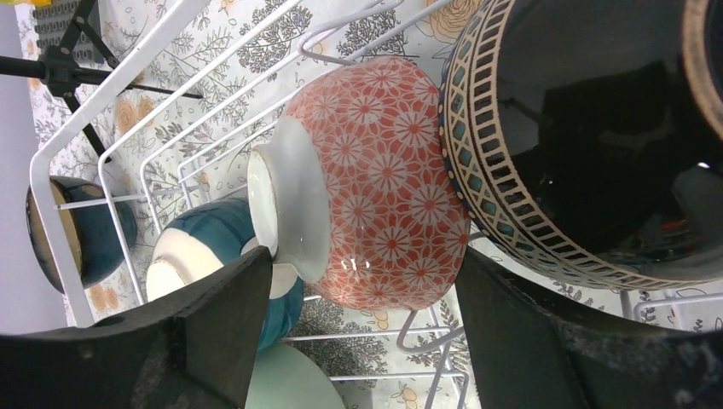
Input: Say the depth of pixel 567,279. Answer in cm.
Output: The camera sees pixel 567,279 at a depth of 11.2 cm.
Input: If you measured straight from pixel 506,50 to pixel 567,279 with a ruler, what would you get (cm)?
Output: The segment joining pixel 506,50 and pixel 567,279 has a length of 7.0 cm.
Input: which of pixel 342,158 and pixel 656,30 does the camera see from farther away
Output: Between pixel 342,158 and pixel 656,30, the more distant from the lens is pixel 342,158.
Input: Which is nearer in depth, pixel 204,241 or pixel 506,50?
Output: In this photo, of pixel 204,241 and pixel 506,50, the one closer to the camera is pixel 506,50.
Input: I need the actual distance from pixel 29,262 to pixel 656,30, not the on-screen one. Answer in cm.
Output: The direct distance between pixel 29,262 and pixel 656,30 works out to 76.4 cm.
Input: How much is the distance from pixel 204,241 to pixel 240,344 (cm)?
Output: The distance separating pixel 204,241 and pixel 240,344 is roughly 12.7 cm.
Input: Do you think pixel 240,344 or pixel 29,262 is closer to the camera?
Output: Of pixel 240,344 and pixel 29,262, the shallower in depth is pixel 240,344.
